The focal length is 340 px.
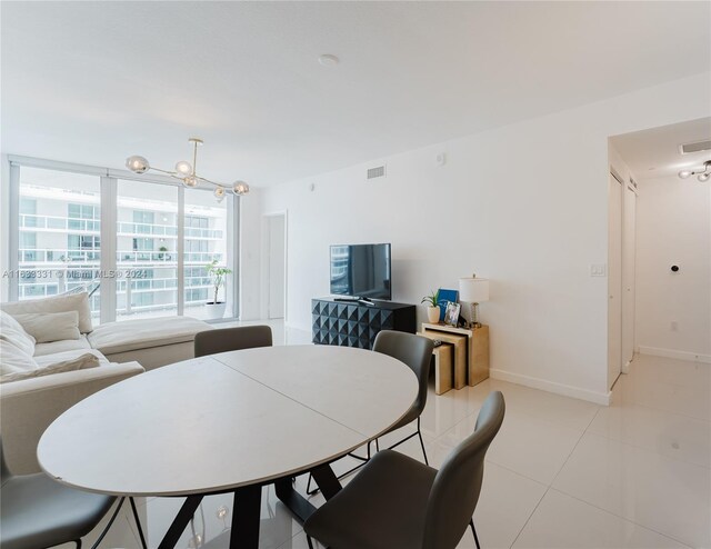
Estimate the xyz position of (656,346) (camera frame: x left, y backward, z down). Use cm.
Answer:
(-395, -450, 94)

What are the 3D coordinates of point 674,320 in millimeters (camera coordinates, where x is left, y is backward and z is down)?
(-4028, -4320, 581)

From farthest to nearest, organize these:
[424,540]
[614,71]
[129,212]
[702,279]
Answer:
1. [129,212]
2. [702,279]
3. [614,71]
4. [424,540]

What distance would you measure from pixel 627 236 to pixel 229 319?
6.52 m

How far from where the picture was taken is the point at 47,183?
509cm

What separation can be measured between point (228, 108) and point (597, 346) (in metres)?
4.03

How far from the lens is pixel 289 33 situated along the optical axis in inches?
84.5

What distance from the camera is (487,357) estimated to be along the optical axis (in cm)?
377

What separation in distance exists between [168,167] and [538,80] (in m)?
5.11

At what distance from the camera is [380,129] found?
3.74 metres

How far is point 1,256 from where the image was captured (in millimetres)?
4672

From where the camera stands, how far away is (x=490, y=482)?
6.62 ft

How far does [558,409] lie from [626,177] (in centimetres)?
272

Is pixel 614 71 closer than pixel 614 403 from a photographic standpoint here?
Yes

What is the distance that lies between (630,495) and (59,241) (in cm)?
701

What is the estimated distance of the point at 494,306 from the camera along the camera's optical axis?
12.3 feet

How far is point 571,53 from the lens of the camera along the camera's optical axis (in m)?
2.33

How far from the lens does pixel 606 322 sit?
3.05 metres

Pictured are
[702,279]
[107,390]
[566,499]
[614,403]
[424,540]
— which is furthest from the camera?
[702,279]

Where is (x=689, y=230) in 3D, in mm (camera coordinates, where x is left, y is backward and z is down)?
(-4077, -4184, -536)

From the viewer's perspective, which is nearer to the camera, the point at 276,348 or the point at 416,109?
the point at 276,348

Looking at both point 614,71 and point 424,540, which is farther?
point 614,71

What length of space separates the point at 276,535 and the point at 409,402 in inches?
39.7
